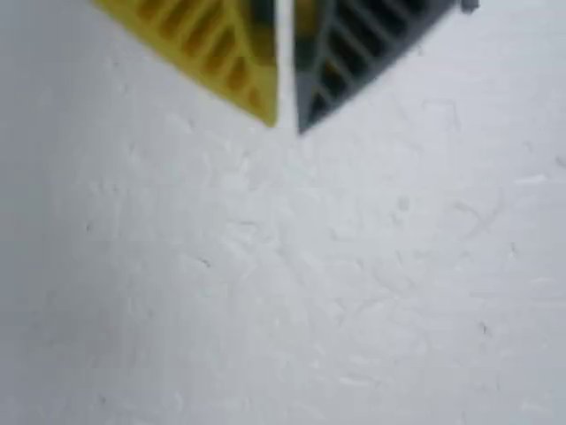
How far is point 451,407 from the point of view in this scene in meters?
0.263

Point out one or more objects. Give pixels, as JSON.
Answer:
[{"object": "board", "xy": [309, 292]}]
